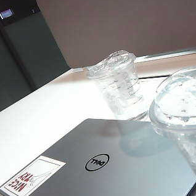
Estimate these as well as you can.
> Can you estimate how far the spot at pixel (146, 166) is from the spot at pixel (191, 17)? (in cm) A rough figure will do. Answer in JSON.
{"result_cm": 48}
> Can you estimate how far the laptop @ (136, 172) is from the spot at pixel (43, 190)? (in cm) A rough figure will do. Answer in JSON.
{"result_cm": 15}
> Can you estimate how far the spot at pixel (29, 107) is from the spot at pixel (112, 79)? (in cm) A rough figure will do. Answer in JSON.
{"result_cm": 62}
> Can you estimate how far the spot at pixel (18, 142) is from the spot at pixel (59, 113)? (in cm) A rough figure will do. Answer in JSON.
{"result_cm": 14}
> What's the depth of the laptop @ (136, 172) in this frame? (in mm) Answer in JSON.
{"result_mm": 356}
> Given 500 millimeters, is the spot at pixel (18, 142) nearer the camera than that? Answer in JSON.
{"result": false}
